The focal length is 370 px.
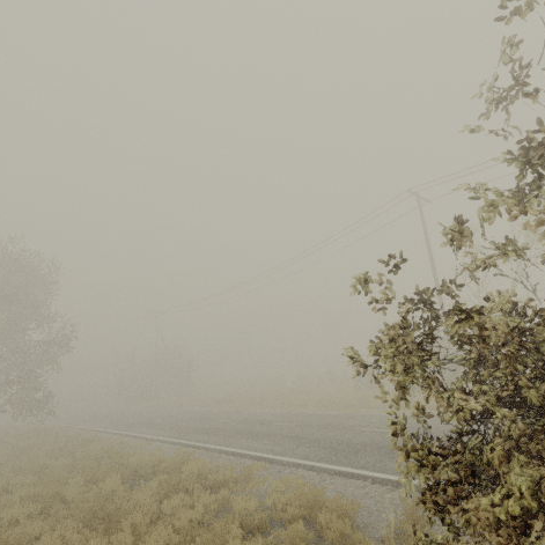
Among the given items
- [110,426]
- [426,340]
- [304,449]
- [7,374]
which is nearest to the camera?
[426,340]

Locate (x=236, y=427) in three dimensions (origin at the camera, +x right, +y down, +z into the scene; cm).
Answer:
(-171, 734, 1755)

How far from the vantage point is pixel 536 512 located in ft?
9.44

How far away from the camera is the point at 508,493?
9.32 feet

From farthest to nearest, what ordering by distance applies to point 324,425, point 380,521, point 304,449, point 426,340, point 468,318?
1. point 324,425
2. point 304,449
3. point 380,521
4. point 426,340
5. point 468,318

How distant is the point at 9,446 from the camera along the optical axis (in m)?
21.6

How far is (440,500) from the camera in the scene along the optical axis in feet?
9.04

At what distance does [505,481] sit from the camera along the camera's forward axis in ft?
9.72

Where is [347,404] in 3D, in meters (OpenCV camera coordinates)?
(4.26, 7.53, 21.26)

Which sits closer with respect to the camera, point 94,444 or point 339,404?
point 94,444

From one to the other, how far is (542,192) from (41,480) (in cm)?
1546

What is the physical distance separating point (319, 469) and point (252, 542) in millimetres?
4335

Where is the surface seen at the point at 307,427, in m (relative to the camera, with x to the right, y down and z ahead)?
(1.40, 6.34, 15.22)

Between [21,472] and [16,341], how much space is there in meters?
14.8

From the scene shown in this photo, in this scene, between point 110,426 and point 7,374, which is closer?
point 110,426

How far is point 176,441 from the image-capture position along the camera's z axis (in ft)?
54.6

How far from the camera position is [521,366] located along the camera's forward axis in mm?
2889

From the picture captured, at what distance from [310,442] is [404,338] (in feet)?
35.4

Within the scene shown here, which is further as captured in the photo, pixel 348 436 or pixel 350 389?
pixel 350 389

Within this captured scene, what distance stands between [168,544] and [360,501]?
3.87 metres

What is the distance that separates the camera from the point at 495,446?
3.15 meters
